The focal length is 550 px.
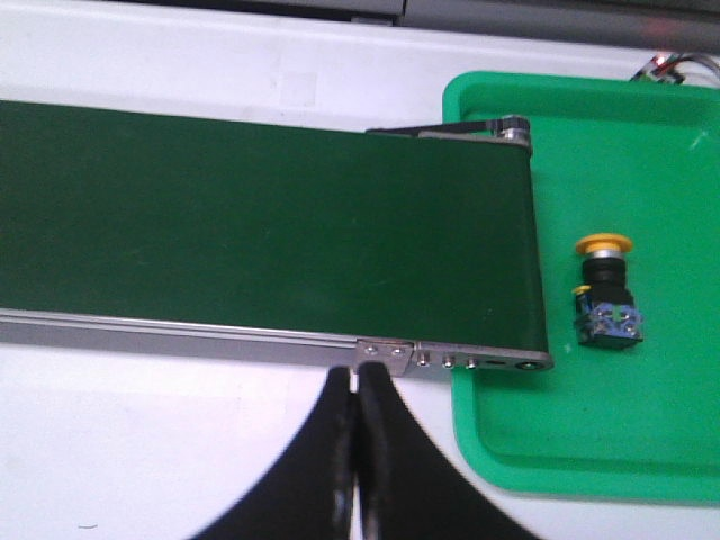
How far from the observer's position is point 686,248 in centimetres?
43.5

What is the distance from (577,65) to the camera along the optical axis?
513 mm

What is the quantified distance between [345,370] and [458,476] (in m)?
0.037

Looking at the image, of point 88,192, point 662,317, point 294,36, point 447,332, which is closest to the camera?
point 447,332

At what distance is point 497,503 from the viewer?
0.341m

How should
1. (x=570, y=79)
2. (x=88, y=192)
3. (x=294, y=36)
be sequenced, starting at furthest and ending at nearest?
(x=294, y=36) → (x=570, y=79) → (x=88, y=192)

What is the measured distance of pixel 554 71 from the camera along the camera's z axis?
0.508 m

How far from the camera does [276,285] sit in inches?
12.86

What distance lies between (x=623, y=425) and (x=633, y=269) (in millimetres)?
122

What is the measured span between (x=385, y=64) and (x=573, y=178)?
0.629ft

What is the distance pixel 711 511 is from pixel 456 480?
1.209 feet

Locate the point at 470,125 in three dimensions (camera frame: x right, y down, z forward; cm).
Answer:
(8.2, -9.4, 39.7)

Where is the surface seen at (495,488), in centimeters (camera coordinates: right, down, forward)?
(8.6, 14.3, 34.5)

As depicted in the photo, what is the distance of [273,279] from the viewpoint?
1.076 ft

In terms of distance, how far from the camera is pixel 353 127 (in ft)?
1.527

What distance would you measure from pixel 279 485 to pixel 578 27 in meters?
0.550

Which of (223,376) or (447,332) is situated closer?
(447,332)

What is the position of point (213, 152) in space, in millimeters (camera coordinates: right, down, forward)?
(-94, -69, 366)

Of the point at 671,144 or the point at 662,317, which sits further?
the point at 671,144

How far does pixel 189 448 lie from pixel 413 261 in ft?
0.593

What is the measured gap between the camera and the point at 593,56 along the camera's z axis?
0.520m

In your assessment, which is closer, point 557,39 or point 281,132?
point 281,132

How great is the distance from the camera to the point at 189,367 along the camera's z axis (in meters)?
0.369
